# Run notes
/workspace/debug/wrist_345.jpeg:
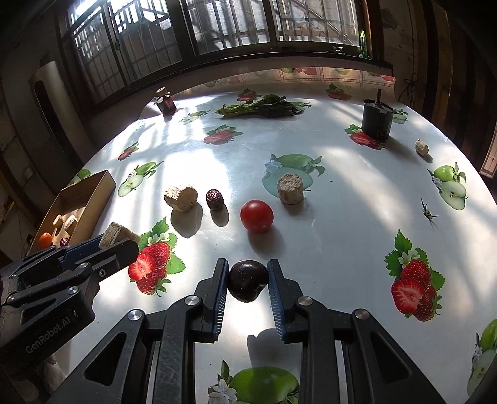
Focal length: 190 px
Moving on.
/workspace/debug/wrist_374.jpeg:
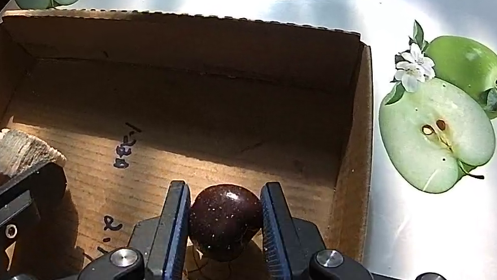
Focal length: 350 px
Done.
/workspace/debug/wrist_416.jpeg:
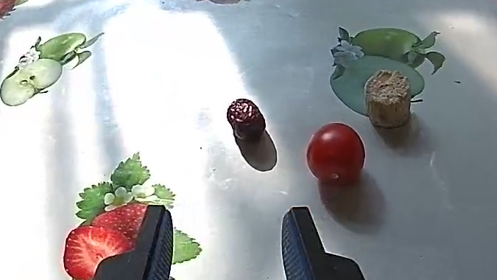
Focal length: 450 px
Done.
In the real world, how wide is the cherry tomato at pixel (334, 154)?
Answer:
3.0 cm.
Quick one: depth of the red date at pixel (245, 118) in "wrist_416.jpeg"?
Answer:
25.1 cm.
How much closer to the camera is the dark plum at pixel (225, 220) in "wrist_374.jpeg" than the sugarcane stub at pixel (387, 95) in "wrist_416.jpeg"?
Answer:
13.3 cm.
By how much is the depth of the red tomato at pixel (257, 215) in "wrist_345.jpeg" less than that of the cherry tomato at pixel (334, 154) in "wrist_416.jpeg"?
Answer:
4.8 cm.
